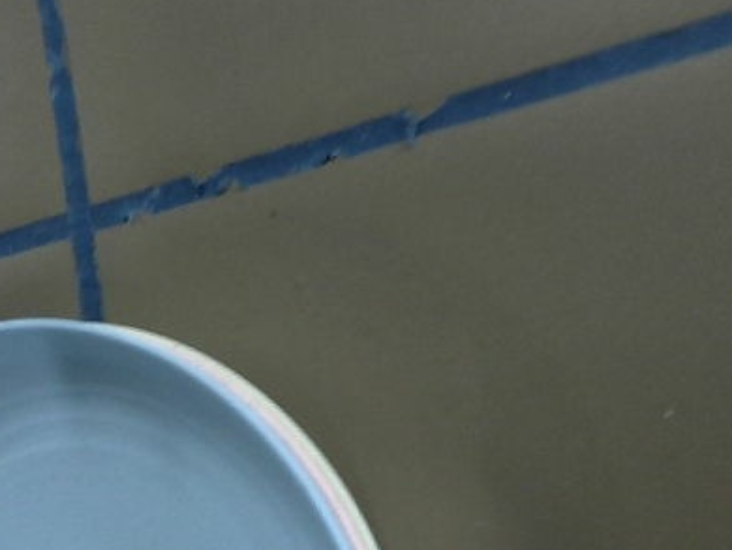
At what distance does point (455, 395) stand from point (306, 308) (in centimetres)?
5.6

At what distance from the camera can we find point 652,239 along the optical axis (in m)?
0.255

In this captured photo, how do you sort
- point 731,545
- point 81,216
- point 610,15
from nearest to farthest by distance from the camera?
point 731,545 → point 610,15 → point 81,216

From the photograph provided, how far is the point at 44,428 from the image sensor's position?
0.942 ft

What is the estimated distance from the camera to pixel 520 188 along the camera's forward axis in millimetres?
267

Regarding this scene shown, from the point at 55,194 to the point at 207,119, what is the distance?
67 millimetres

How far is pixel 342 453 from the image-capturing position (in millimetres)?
275

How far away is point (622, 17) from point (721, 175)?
0.055m

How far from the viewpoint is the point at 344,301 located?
28.0cm

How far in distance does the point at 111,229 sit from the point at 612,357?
0.176 m

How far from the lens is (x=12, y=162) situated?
324mm

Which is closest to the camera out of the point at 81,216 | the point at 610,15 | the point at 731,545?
the point at 731,545

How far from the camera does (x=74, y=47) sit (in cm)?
32.0

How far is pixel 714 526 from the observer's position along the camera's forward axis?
0.244 metres

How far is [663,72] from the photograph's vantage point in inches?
10.18

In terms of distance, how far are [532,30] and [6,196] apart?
0.200 meters

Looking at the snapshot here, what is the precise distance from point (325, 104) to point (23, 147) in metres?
0.122

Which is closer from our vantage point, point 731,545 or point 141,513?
point 731,545

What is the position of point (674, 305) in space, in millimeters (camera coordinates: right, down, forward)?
(87, 9, 252)

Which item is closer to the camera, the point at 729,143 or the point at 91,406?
the point at 729,143

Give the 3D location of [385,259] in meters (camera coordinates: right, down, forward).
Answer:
(0.006, -0.005, 0.277)

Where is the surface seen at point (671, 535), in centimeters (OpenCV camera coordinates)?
(8.4, 7.3, 24.7)
